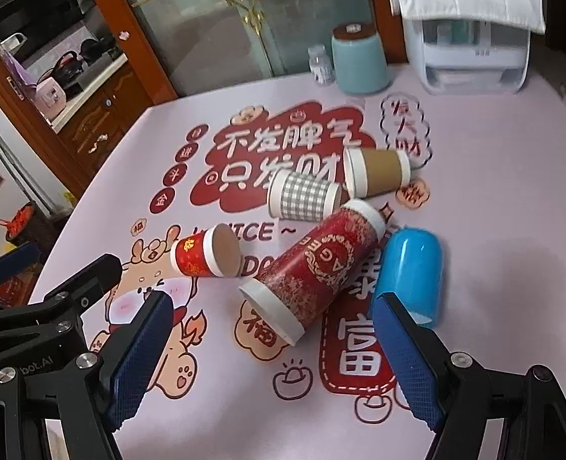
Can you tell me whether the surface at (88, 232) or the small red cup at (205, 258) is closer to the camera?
The small red cup at (205, 258)
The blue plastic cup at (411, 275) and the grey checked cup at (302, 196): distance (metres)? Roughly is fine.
Around 0.17 m
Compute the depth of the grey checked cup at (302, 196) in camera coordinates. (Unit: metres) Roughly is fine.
Around 0.40 m
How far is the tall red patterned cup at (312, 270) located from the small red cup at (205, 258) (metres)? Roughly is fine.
Around 0.14 m
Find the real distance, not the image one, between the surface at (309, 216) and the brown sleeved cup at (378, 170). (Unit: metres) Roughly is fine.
Around 0.11 m
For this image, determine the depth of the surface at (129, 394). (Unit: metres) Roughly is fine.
Around 0.08 m
